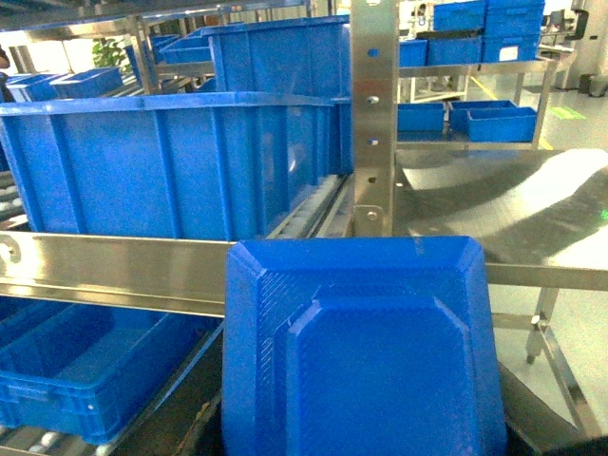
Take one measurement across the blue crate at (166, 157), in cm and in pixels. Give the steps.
True span ≈ 16.0 cm
Edges: (166, 95), (166, 237)
Apparent span = 237 - 95 = 142 px
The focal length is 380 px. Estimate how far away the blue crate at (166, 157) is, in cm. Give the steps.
Depth = focal length · true span / apparent span = 380 · 16.0 / 142 = 42.8 cm
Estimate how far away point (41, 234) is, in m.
0.480
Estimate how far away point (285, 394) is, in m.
0.062
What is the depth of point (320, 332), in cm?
6.2
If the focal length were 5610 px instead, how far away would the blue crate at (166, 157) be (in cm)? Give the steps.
Depth = focal length · true span / apparent span = 5610 · 16.0 / 142 = 632.1 cm
